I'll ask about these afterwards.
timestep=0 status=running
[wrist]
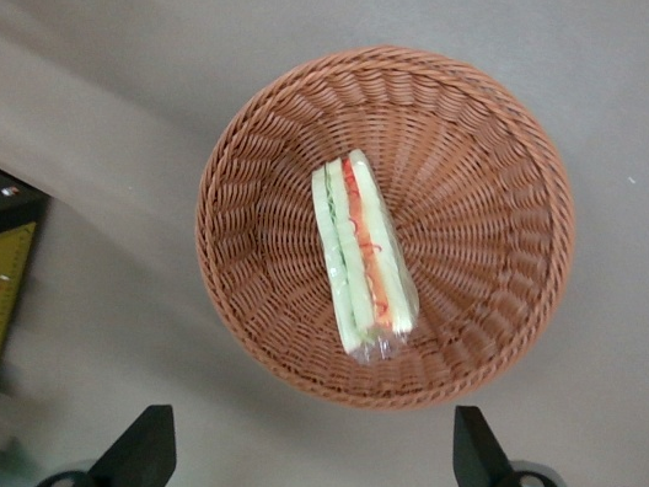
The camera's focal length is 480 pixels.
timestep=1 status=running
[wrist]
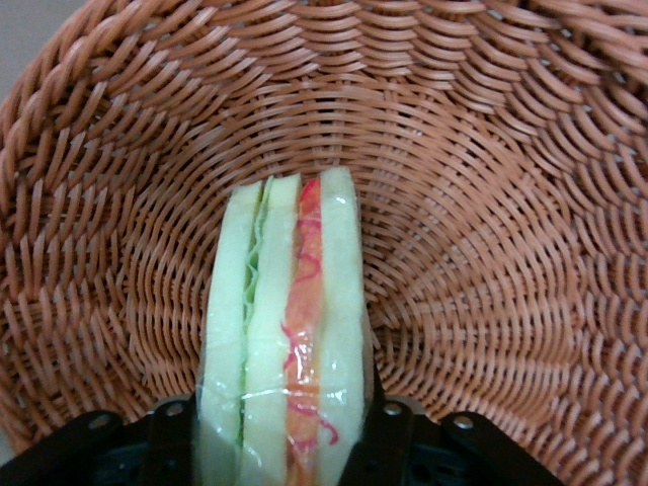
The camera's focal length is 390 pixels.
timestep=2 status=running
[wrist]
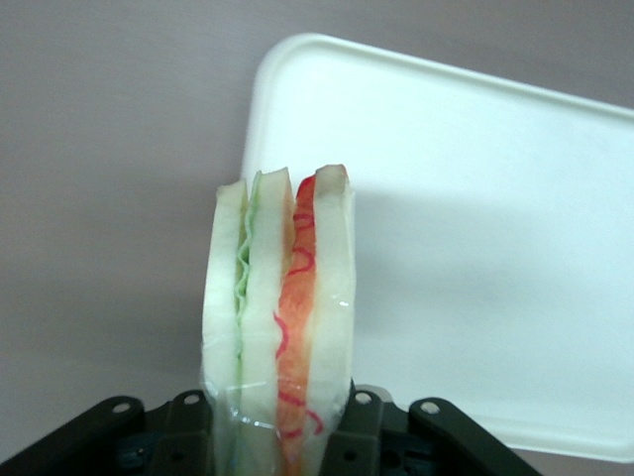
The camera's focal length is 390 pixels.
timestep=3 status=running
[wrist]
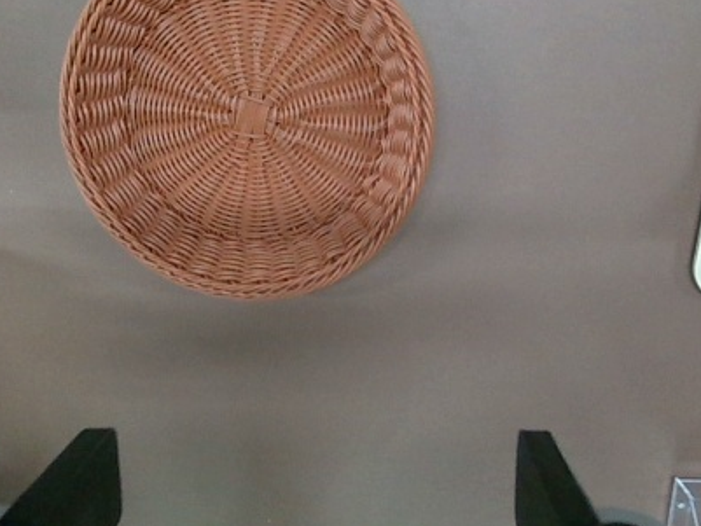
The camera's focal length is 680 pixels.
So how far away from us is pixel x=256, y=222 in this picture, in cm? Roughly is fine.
Approx. 59 centimeters.

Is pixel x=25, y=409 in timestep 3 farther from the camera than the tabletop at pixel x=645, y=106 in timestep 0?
Yes.

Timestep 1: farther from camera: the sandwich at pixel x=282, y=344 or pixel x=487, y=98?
Pixel x=487, y=98.

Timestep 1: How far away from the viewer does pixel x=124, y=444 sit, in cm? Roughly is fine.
Approx. 11 centimeters.

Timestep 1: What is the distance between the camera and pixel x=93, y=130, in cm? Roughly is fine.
Approx. 15 centimeters.

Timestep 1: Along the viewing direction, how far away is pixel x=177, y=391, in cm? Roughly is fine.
Approx. 20 centimeters.

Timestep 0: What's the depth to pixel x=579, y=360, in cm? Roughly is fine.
Approx. 43 centimeters.

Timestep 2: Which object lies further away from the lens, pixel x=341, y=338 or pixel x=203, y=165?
Pixel x=203, y=165.

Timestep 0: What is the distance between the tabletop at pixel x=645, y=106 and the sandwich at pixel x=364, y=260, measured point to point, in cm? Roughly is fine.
Approx. 25 centimeters.

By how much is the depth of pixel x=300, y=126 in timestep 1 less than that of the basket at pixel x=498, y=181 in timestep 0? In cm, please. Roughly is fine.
22 centimeters.

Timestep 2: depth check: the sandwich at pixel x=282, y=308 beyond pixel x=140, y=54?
No.

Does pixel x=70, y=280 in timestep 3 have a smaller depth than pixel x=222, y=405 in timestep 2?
No.

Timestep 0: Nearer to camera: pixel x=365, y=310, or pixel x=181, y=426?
Pixel x=365, y=310.

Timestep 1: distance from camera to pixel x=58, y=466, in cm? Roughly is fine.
Approx. 9 centimeters.

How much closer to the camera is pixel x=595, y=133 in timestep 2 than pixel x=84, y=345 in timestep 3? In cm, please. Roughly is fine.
39 centimeters.

